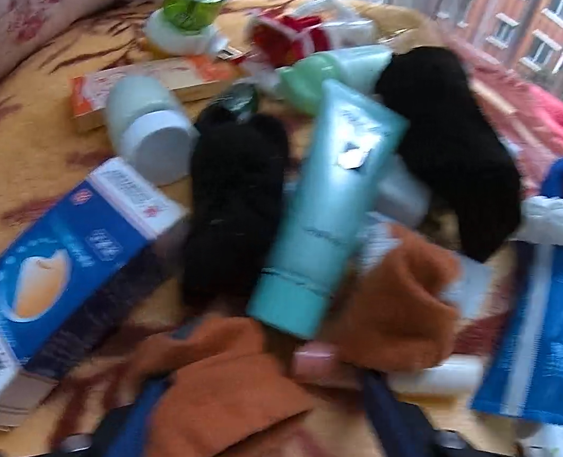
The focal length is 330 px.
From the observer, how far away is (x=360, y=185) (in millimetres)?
132

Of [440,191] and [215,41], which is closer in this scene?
[440,191]

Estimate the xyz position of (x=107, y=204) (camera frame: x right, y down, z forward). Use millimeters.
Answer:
(-67, -12, 115)

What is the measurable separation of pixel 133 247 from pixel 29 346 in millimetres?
52

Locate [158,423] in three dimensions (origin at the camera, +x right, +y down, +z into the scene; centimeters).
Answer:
(-3.9, 5.9, 8.3)

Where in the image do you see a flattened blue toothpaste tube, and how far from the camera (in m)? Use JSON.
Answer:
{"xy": [538, 335], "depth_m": 0.112}

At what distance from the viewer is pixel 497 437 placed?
0.107 metres

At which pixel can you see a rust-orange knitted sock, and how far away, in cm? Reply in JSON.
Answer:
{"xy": [230, 393], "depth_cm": 9.3}

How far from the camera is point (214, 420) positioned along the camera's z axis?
3.37 inches

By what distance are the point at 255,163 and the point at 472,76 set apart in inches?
13.51

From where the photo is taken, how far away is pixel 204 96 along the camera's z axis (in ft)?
0.700

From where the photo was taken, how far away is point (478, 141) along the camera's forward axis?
121 millimetres

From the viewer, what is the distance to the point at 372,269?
108 mm

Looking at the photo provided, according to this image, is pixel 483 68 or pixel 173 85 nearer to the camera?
pixel 173 85

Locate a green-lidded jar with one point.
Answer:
[190,1]

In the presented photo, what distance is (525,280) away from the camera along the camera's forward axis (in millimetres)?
146

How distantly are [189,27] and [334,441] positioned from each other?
292mm

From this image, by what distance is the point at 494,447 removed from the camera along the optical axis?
10.4 centimetres

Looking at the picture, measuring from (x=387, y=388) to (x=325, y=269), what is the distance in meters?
0.049

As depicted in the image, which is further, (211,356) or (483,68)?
(483,68)

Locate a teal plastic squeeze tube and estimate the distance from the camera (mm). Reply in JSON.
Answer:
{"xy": [326, 208], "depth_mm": 126}
